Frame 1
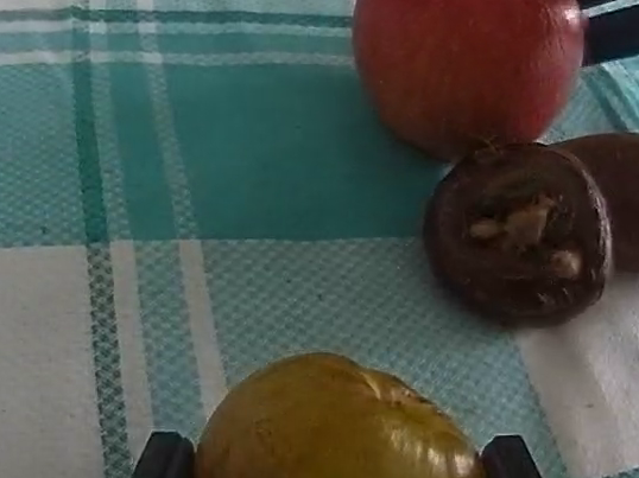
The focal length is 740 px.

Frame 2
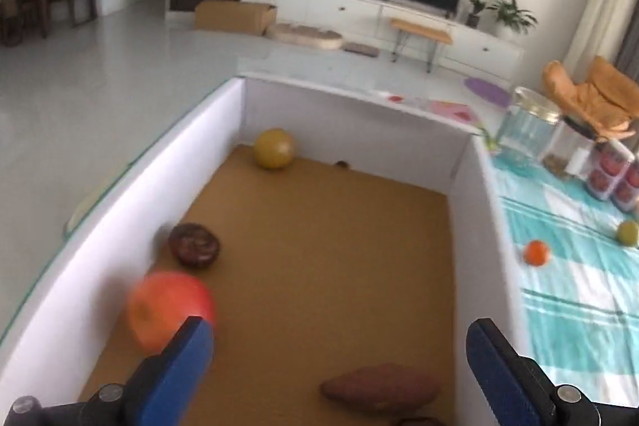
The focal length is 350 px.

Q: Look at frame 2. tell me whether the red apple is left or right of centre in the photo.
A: left
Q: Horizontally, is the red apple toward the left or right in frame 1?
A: right
